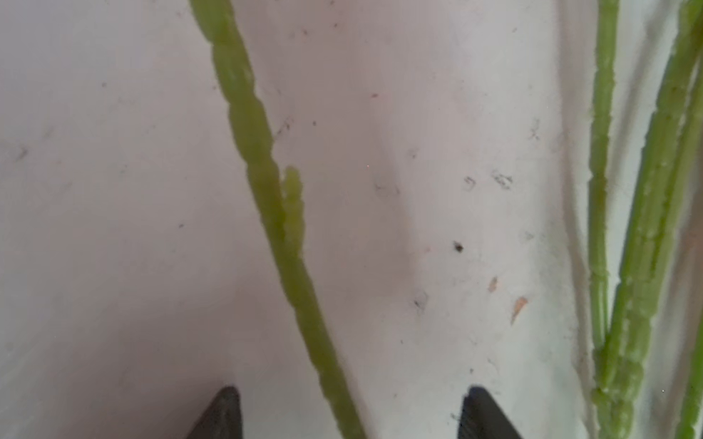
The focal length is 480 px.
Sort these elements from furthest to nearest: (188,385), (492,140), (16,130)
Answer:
(492,140), (188,385), (16,130)

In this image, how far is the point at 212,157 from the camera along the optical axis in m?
0.093

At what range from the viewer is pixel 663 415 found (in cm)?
18.2

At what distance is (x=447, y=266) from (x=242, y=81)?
0.067 metres

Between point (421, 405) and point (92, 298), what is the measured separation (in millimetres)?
81

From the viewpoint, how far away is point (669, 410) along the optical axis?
0.604ft

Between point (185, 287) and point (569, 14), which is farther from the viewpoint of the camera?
point (569, 14)

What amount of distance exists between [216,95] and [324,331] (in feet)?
0.177

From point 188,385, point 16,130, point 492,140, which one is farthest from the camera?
point 492,140

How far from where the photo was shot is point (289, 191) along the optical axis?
0.102 metres

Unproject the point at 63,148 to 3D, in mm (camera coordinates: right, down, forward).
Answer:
(-49, -12, 81)

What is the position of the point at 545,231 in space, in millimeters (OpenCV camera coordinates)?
(57, 2, 141)

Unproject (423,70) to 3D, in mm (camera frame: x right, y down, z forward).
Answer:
(18, -34, 112)

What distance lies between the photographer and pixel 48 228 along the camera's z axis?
3.26 inches

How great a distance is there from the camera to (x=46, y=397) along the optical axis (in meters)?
0.088

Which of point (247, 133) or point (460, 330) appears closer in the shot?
point (247, 133)

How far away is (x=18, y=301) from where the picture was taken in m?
0.083

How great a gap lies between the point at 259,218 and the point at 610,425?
130mm

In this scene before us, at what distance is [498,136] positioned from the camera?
0.127m

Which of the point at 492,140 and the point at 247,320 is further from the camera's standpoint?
the point at 492,140

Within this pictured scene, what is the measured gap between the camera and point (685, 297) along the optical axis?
0.180 m

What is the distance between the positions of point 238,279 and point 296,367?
0.024 metres

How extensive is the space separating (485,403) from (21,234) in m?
0.085
